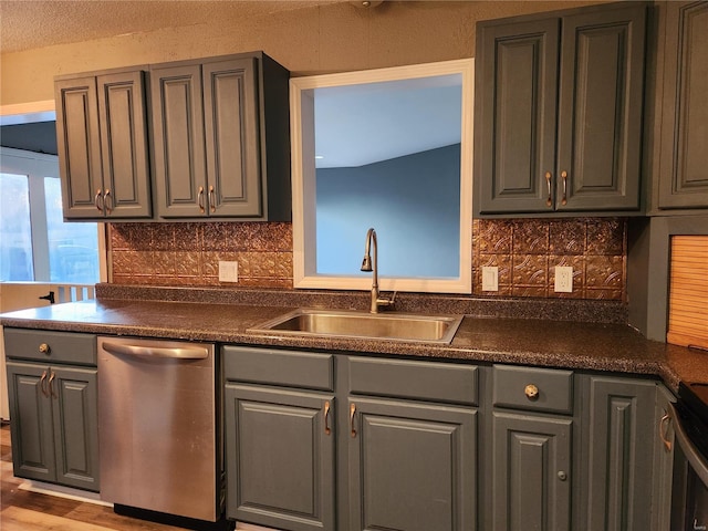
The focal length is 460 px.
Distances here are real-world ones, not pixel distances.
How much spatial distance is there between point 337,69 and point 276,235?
3.03 ft

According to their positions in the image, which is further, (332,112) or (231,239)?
(332,112)

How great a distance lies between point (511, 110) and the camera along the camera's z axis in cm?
178

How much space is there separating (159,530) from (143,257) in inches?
58.9

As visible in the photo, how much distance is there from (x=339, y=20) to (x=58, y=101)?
1.52 m

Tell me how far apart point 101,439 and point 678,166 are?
256 centimetres

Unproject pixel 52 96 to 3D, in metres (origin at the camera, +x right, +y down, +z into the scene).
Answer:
(-1.89, -1.06, 2.86)

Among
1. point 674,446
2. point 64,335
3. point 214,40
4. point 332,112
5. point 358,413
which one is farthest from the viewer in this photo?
point 332,112

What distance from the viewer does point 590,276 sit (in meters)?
2.06

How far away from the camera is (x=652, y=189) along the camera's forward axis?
5.40ft

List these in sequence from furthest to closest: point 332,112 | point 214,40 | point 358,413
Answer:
point 332,112
point 214,40
point 358,413

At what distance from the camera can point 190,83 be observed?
2174 millimetres

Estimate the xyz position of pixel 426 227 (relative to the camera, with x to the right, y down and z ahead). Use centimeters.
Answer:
(110, -58, 691)

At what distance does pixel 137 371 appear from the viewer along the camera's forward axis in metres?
1.98

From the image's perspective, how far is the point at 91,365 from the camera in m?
2.07

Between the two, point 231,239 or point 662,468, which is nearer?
point 662,468

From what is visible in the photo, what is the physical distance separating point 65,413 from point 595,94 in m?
2.63

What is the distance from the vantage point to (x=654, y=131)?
1625mm

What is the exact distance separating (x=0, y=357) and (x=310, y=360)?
249 centimetres

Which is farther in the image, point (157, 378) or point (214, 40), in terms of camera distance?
point (214, 40)

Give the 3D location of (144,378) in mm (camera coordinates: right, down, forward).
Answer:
(-905, 490, 1973)

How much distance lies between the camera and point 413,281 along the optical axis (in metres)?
2.29

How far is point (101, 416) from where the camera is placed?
2059 millimetres
